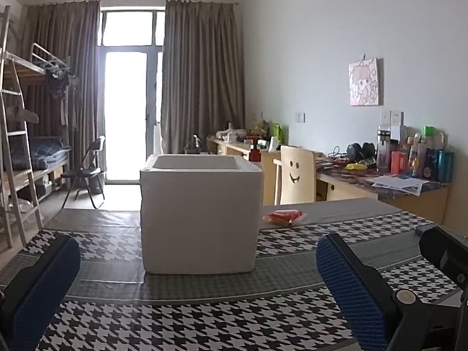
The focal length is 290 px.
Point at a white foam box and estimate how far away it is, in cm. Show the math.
Location: (201, 215)
Edge pixels: (140, 214), (260, 214)
Apparent span = 260 − 140 = 120 px
Actual span ≈ 17.1 cm
Distance = focal length × actual span ÷ apparent span = 290 × 17.1 ÷ 120 = 41.3 cm
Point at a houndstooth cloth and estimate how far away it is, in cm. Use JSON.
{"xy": [186, 331], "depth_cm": 27.7}
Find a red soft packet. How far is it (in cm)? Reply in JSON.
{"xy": [285, 217], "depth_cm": 61.0}
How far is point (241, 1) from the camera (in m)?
4.001
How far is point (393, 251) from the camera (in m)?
0.431
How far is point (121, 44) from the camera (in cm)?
396.6
